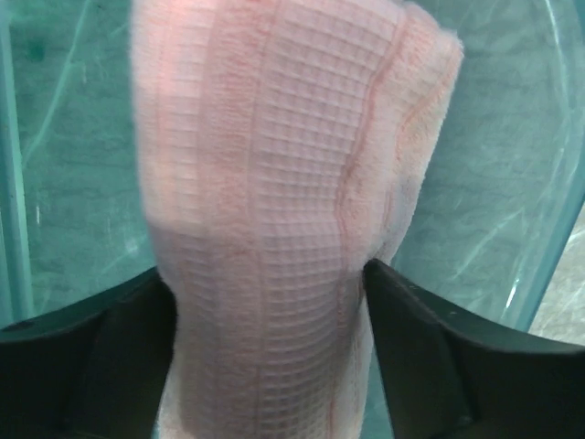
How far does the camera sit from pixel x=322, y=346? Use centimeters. ~12.3 centimeters
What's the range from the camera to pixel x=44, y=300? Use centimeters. ~19.2 centimeters
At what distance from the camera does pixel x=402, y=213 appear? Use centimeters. ~14.8 centimeters
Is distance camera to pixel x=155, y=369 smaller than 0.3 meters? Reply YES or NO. YES
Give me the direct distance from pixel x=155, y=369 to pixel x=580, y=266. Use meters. ~0.222 meters
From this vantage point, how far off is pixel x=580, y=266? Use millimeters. ~197 millimeters
